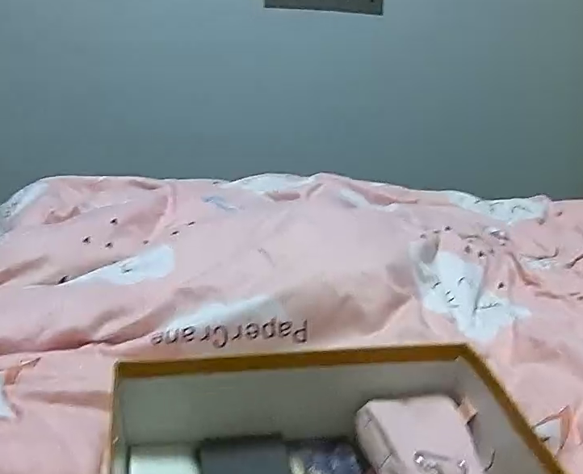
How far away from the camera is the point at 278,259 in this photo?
0.733 meters

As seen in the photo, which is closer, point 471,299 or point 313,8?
point 471,299

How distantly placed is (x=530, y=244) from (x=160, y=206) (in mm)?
690

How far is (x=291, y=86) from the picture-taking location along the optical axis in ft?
6.892

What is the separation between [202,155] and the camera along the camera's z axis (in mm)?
2118

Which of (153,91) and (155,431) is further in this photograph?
(153,91)

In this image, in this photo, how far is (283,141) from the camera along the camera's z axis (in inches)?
84.54

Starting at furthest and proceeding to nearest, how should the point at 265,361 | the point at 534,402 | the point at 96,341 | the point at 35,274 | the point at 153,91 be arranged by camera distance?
the point at 153,91 → the point at 35,274 → the point at 96,341 → the point at 534,402 → the point at 265,361

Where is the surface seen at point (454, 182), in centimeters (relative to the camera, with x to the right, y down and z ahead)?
(61.6, -22.1, 225.0)

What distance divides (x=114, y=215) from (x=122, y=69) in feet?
4.050

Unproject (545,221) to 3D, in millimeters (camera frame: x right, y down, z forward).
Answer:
(548, -51, 1233)

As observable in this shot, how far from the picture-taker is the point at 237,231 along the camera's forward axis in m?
0.806

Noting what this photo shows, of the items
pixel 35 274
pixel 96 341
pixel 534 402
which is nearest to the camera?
pixel 534 402

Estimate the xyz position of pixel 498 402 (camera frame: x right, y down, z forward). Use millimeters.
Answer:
(164, 124, 440)

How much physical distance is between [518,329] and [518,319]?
0.111 feet

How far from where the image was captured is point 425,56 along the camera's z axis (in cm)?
211.4

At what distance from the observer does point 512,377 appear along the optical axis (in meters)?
0.625

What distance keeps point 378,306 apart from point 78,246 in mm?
444

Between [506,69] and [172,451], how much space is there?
81.03 inches

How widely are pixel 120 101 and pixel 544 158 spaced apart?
1.598 metres

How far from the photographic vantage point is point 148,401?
455mm

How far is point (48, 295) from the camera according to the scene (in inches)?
26.35

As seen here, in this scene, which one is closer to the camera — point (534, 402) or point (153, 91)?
point (534, 402)
